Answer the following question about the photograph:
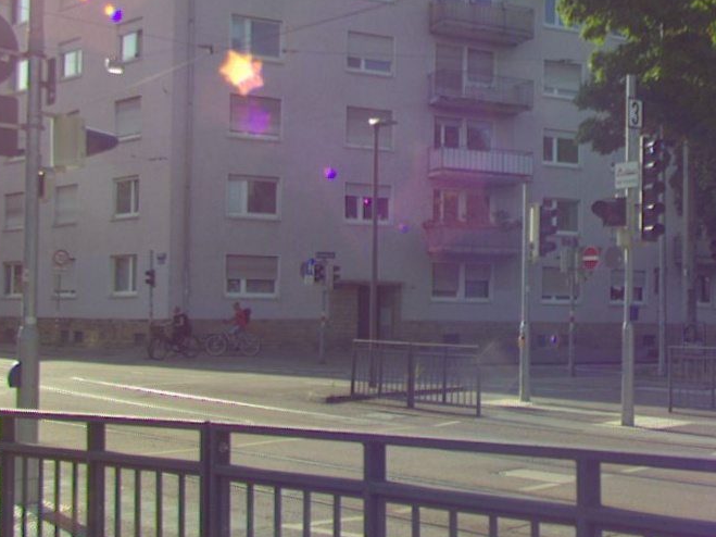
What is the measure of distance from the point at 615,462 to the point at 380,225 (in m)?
31.7

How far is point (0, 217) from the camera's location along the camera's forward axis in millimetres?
49307

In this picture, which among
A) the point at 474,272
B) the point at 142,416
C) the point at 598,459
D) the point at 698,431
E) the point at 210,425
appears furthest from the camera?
the point at 474,272

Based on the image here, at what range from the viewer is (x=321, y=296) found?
136ft

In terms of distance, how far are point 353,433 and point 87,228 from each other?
31.1 meters

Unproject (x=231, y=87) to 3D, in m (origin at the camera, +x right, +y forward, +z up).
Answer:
(-4.51, 40.46, 6.43)

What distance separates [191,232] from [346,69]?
8.71 meters

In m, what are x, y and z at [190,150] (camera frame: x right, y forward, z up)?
(-5.90, 39.73, 4.10)

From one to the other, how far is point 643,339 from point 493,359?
25.1 ft

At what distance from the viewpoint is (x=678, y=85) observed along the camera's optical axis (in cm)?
2080

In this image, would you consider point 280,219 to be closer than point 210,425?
No

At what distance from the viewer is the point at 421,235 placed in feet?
141

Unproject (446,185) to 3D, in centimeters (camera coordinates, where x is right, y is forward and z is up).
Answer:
(353, 4289, 319)

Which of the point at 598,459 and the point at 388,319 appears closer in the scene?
the point at 598,459

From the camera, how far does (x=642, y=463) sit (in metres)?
11.6

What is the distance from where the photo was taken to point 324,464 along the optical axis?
1156cm

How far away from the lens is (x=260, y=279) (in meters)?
40.7

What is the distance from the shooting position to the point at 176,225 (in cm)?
3949

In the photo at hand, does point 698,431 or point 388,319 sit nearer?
point 698,431

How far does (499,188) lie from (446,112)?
3.64m

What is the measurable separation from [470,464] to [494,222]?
33.3 metres

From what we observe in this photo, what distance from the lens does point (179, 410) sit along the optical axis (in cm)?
1841

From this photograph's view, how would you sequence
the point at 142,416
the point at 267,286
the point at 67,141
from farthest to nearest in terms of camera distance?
the point at 267,286
the point at 142,416
the point at 67,141
